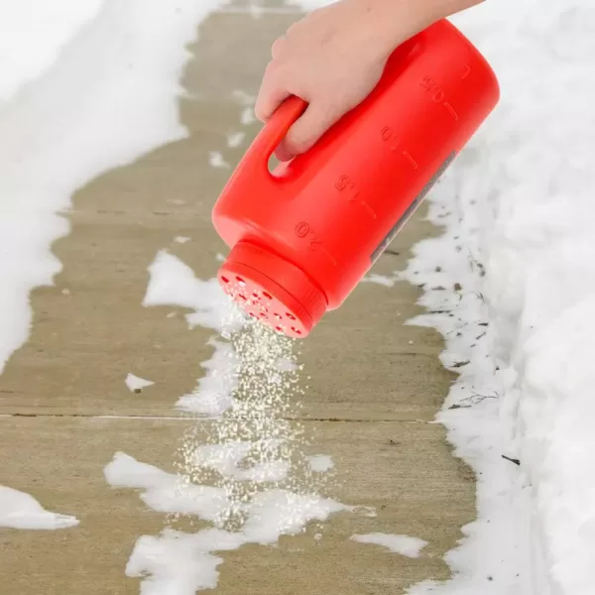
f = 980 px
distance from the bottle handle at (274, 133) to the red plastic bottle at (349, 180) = 70 mm
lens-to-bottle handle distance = 753 mm
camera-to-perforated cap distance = 736 mm
